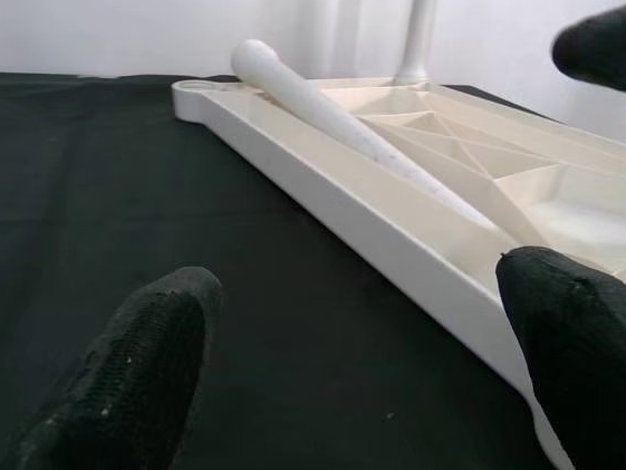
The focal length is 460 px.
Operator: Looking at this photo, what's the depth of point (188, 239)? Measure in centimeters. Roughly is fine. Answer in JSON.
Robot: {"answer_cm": 30}
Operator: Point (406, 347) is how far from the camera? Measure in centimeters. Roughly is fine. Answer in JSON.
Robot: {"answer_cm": 23}
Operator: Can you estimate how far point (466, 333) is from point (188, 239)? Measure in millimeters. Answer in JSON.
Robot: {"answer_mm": 182}
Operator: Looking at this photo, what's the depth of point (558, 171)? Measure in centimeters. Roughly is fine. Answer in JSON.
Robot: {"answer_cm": 36}
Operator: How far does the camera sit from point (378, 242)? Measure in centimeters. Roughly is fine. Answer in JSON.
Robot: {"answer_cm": 25}
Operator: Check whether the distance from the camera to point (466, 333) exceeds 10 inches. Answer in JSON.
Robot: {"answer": false}
